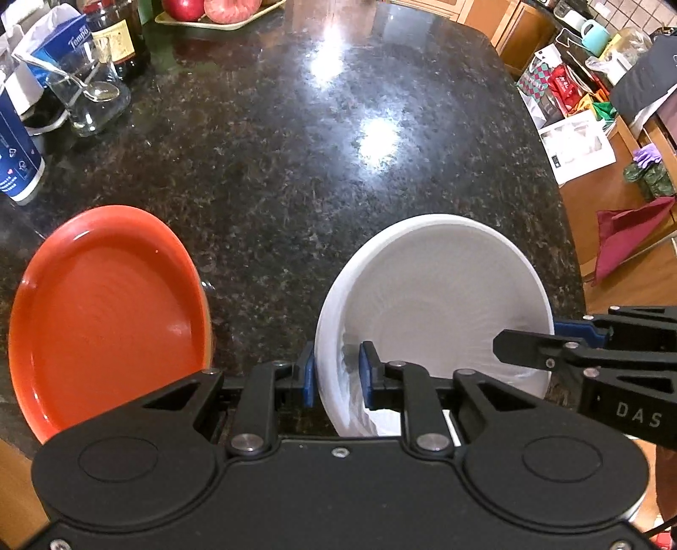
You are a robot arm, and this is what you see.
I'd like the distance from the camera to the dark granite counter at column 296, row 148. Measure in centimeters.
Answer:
26.0 centimeters
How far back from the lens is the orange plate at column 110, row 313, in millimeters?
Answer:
184 millimeters
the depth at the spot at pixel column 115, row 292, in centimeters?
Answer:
18.9 centimeters
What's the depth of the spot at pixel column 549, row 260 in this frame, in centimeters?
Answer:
26.1 centimeters
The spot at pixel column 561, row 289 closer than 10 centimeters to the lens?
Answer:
no
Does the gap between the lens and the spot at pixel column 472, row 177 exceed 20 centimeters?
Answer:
yes
